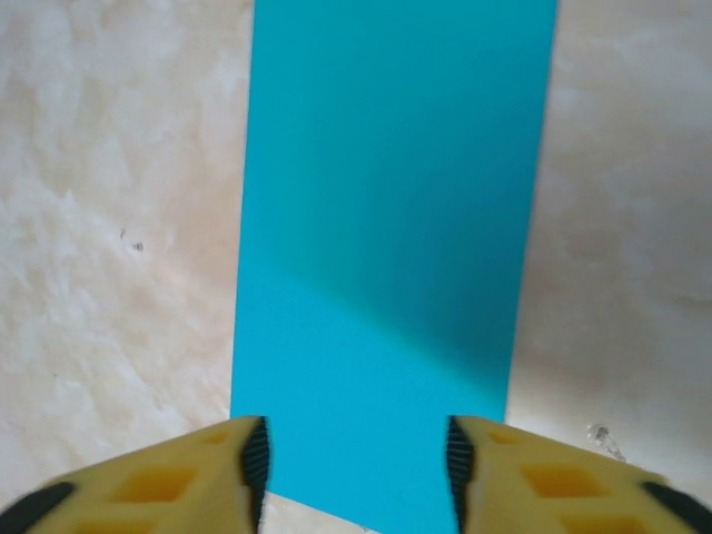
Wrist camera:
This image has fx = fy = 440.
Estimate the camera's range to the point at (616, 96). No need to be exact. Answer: 12 cm
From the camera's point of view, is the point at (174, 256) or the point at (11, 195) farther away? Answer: the point at (11, 195)
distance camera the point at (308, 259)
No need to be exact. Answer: 15 cm
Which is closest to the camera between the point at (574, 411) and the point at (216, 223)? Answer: the point at (574, 411)
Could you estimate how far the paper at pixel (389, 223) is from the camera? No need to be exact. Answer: 14 cm
